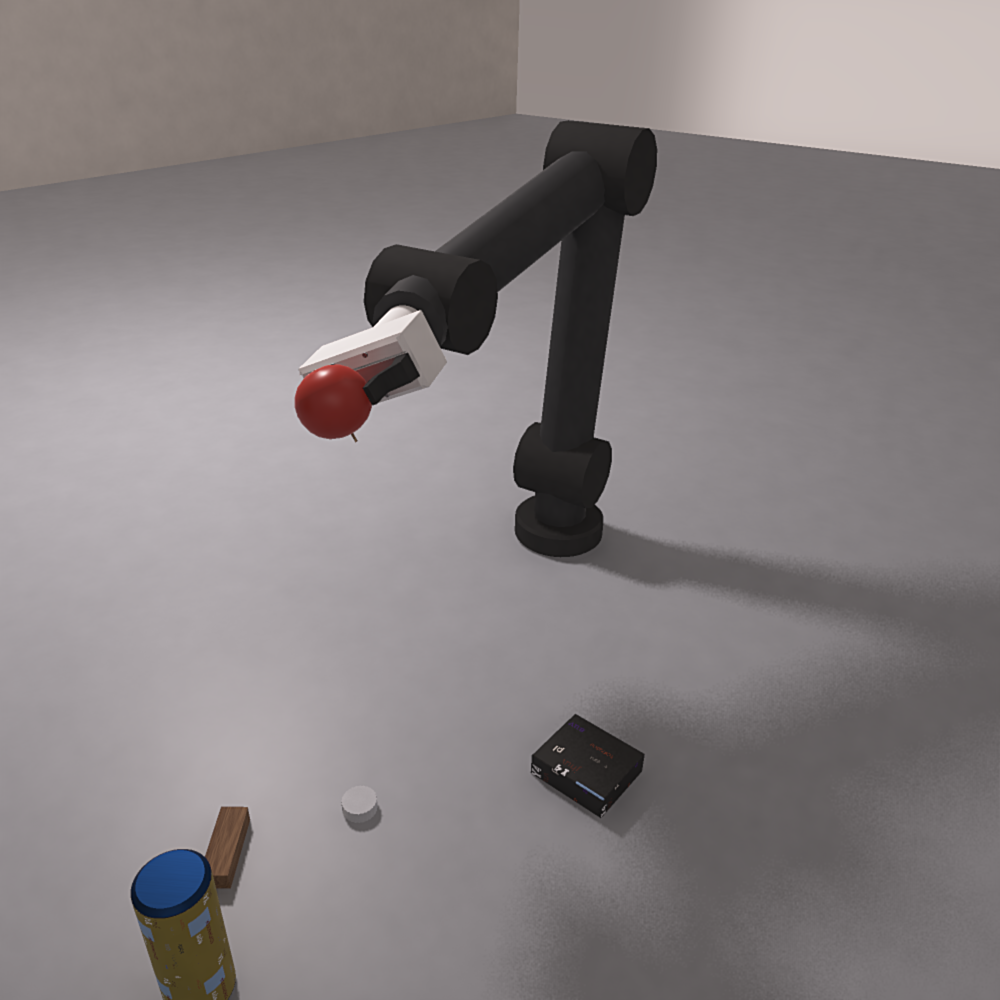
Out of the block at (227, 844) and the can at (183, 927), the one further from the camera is the block.
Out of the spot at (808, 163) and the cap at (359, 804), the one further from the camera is the spot at (808, 163).
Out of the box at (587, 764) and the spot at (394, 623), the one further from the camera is the spot at (394, 623).
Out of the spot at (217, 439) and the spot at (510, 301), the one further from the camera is the spot at (510, 301).
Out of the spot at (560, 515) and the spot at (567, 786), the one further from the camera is the spot at (560, 515).
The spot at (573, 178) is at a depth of 93.5 cm.
